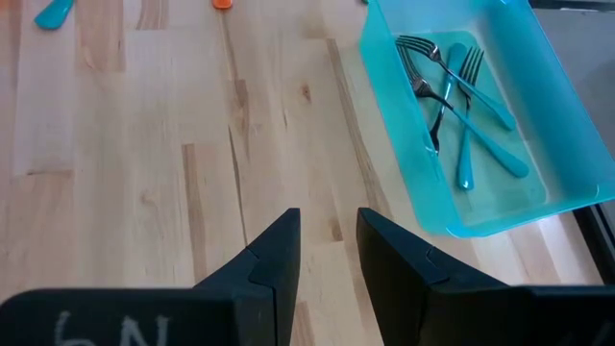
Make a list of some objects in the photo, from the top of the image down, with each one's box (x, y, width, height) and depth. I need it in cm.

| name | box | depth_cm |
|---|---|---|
| teal plastic bin | [360, 0, 255, 237] | 32.4 |
| fork with teal handle | [396, 36, 120, 94] | 36.6 |
| teal utensil handle | [438, 42, 29, 74] | 37.8 |
| fork with teal handle | [397, 44, 132, 134] | 35.0 |
| fork with teal handle | [457, 47, 27, 143] | 37.7 |
| teal utensil handle | [449, 69, 67, 61] | 36.1 |
| teal utensil handle | [451, 108, 78, 70] | 34.3 |
| teal utensil handle | [457, 126, 17, 64] | 32.5 |

